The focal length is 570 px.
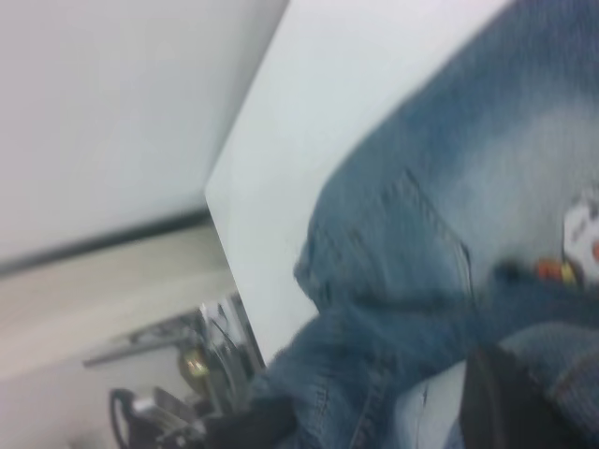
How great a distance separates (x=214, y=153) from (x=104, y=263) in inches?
11.83

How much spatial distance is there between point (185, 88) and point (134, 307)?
0.475 meters

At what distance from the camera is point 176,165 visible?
0.786m

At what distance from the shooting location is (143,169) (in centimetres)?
75.8

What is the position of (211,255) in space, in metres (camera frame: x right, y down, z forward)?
(-0.149, 0.047, 1.018)

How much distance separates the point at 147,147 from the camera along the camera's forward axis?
2.288 ft

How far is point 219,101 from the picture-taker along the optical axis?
65.8 cm

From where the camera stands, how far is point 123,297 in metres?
0.951

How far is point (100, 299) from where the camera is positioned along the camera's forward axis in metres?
0.938

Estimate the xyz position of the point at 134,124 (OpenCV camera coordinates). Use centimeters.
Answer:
(-17.7, -11.6, 63.4)

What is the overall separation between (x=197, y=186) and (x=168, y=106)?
28.5 centimetres

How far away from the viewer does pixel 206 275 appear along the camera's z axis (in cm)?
100.8

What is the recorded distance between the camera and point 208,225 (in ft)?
3.391

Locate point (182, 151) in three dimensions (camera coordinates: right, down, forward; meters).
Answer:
(-0.147, -0.103, 0.751)

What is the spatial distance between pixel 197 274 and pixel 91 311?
18.3 centimetres

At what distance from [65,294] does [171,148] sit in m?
0.354

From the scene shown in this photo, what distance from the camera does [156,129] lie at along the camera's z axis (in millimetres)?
664

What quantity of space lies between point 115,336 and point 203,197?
269mm
